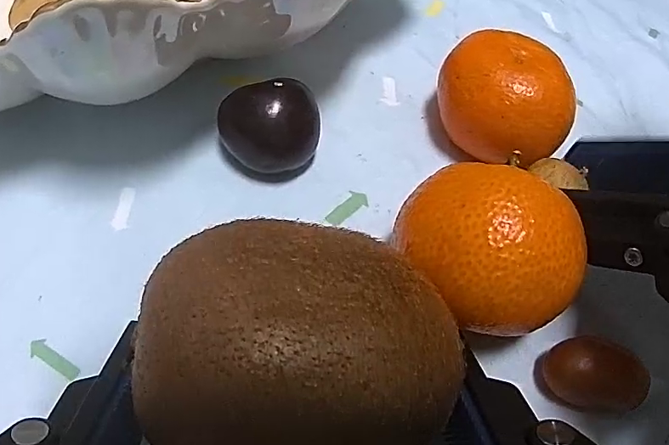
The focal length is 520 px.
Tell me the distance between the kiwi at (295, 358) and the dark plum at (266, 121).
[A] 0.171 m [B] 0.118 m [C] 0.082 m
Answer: C
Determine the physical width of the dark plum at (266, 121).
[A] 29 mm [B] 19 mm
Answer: A
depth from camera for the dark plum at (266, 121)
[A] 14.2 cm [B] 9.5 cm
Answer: A
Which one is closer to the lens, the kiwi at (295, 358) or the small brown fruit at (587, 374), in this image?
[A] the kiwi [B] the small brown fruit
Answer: A
